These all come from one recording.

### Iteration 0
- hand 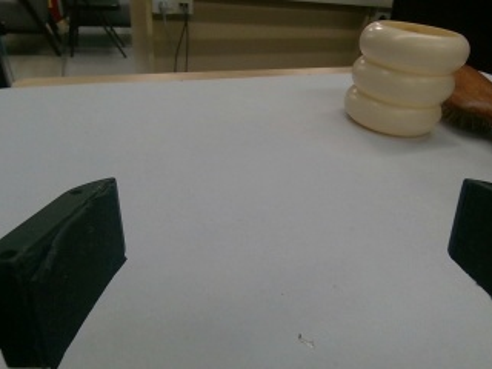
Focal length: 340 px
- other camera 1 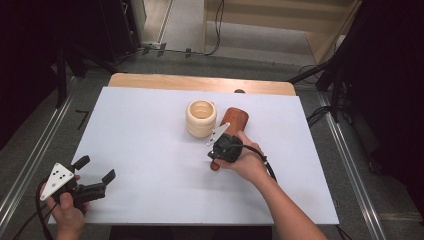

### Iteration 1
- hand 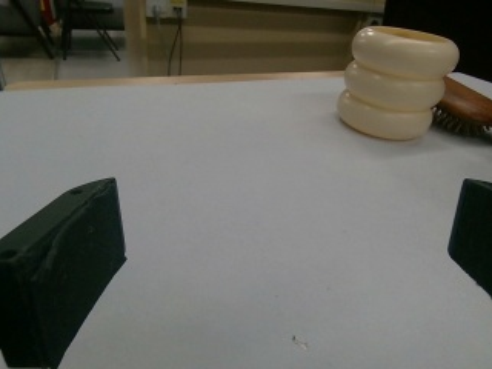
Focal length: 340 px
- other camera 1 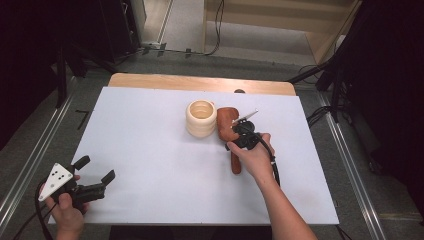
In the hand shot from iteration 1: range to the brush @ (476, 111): 365 mm
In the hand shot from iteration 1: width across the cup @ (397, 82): 100 mm
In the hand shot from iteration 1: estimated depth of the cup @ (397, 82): 322 mm
